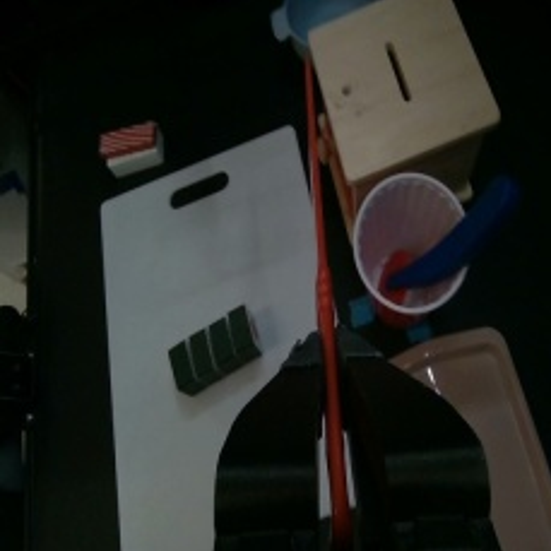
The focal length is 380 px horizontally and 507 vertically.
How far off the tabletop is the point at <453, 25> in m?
Roughly 0.108 m
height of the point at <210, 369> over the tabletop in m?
Roughly 0.036 m
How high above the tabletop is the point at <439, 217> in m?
Roughly 0.083 m
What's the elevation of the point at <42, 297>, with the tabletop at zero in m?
Roughly 0.000 m
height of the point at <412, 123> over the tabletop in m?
Roughly 0.108 m
